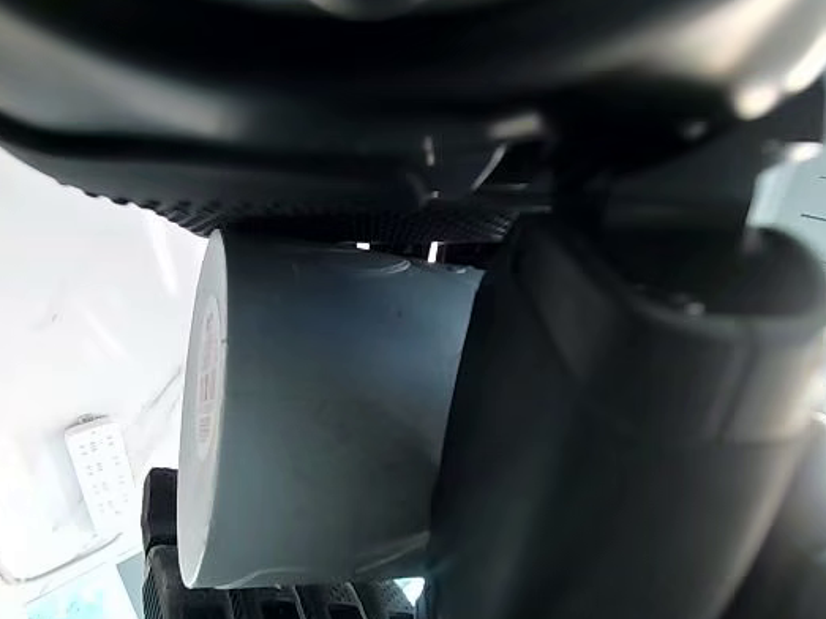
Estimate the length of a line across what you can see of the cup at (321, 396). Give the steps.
Actual size ≈ 5.4 cm
Opposite edges: (293, 584), (344, 250)
Size in pixels = √((344 − 293)² + (584 − 250)²) = 338 px
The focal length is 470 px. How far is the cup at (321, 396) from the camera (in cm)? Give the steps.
Depth = focal length × actual size / size in pixels = 470 × 5.4 / 338 = 7.5 cm
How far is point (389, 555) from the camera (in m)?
0.073
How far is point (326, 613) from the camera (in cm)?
14.3
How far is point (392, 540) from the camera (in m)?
0.073
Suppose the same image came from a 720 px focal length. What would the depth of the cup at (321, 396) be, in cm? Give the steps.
Depth = focal length × actual size / size in pixels = 720 × 5.4 / 338 = 11.5 cm
